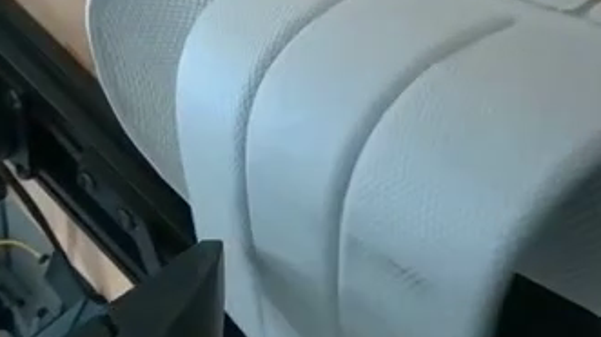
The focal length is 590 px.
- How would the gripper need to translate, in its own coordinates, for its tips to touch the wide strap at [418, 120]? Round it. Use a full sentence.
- Measured from the fingertips in the gripper frame, the wide strap at [418, 120] lies 1 cm to the right, 3 cm up and 2 cm back.
